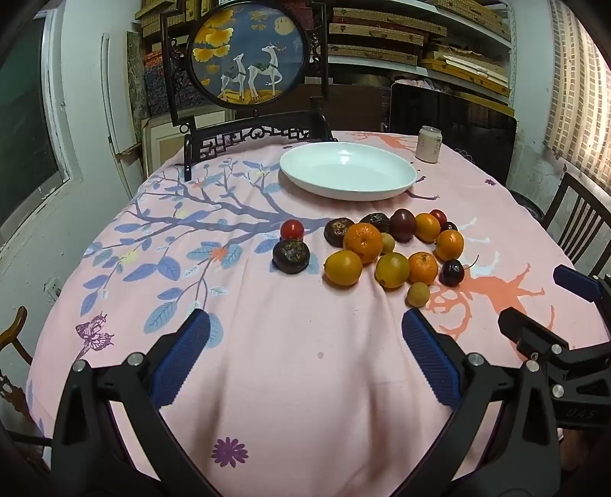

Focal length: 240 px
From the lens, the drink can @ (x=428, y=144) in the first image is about twenty inches away.
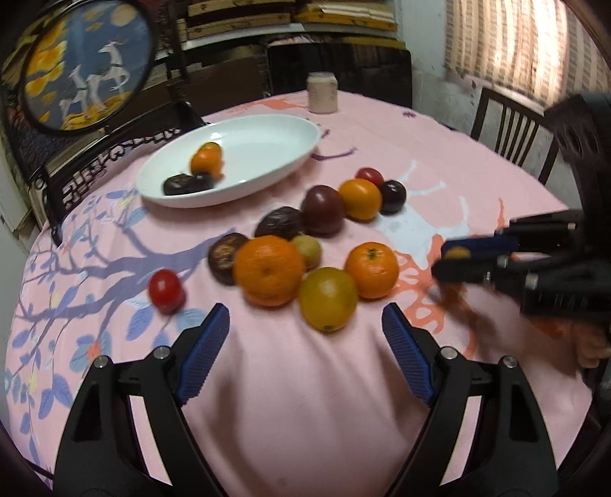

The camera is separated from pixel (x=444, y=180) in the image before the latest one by seventeen inches.
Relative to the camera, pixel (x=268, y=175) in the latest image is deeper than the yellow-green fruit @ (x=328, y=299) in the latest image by three inches.
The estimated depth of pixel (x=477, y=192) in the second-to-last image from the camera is sixteen inches.
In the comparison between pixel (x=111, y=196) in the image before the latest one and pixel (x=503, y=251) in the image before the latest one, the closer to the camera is pixel (x=503, y=251) in the image before the latest one.
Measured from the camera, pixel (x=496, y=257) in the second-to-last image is ten inches away.
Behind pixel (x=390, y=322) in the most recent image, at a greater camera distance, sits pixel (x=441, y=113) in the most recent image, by forty-four inches.
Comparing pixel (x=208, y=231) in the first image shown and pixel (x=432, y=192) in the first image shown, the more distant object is pixel (x=432, y=192) in the first image shown.
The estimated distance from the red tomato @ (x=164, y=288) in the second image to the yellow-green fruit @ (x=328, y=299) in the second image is five inches.
